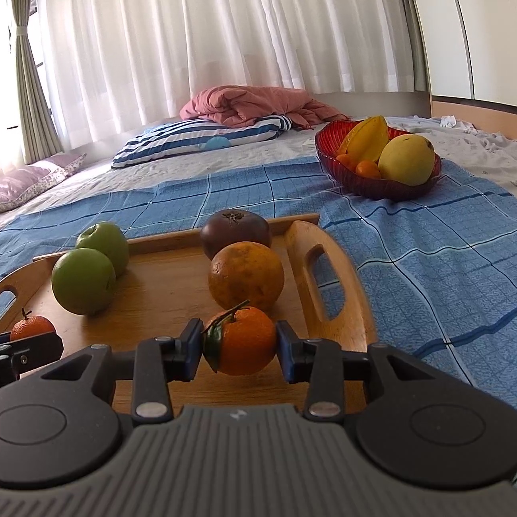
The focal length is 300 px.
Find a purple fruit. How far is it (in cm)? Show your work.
Pixel: (236, 233)
Edges: (200, 237), (268, 223)
Size in pixels = √((268 − 200)² + (237 − 223)²) = 69 px
Real size ≈ 6.3 cm
Depth = focal length × real size ÷ size in pixels = 300 × 6.3 ÷ 69 = 27.4 cm
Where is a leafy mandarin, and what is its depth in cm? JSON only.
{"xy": [243, 342], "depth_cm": 12.0}
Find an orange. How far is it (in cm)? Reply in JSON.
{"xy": [246, 276], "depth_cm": 19.1}
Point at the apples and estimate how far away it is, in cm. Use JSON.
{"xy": [84, 280], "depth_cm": 21.9}
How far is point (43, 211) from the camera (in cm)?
60.7
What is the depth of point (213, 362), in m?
0.121
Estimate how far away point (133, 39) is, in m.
1.274
